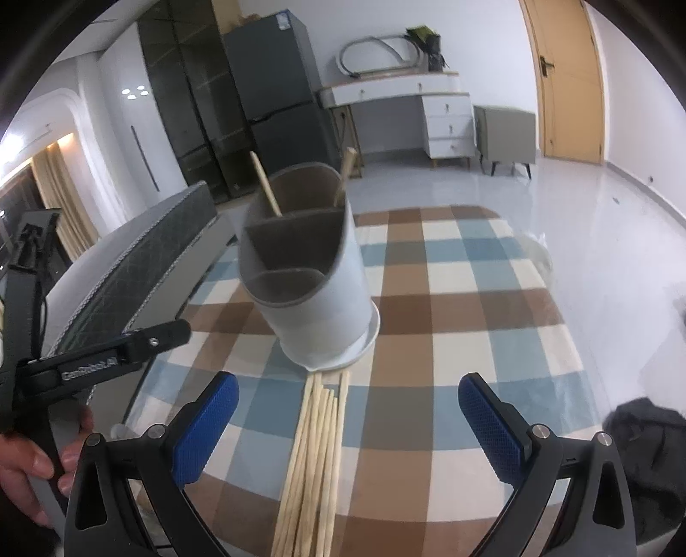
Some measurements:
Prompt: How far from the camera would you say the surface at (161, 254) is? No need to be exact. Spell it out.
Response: Seventy-seven centimetres.

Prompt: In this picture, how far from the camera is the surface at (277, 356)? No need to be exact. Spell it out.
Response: Thirty centimetres.

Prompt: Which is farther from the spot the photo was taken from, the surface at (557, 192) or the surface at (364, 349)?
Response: The surface at (557, 192).

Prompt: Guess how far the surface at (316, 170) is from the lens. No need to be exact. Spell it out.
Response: Twenty-two centimetres.

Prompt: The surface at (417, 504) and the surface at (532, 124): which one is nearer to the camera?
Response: The surface at (417, 504).

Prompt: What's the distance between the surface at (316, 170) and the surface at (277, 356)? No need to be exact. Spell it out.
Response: Twenty-one centimetres.

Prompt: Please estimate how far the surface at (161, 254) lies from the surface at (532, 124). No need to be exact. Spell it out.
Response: Two hundred six centimetres.

